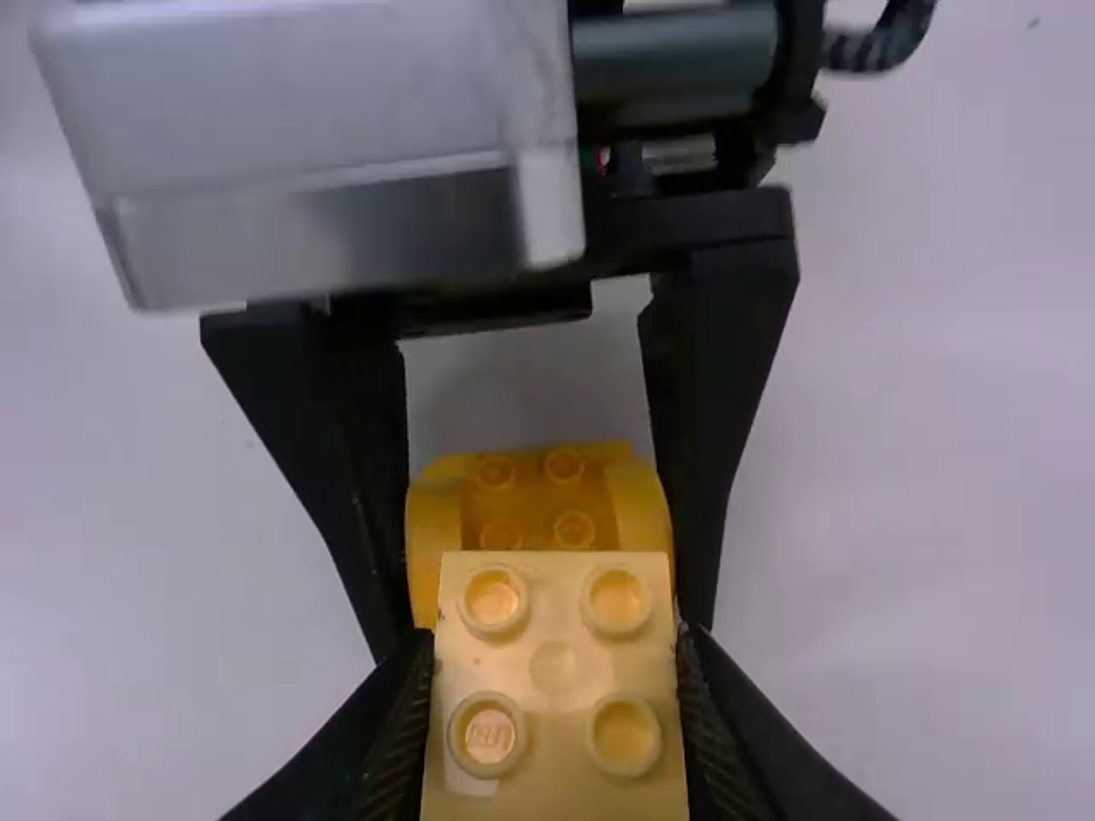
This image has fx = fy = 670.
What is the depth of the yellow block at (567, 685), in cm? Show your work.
True size ≈ 3.1 cm
Endpoints: (433, 685), (674, 685)
Size in pixels = 674 - 433 = 241 px
Depth = focal length * true size / size in pixels = 670 * 3.1 / 241 = 8.6 cm
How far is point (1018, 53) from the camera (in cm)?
26.4
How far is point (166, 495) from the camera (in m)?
0.185
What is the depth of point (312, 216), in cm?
5.8
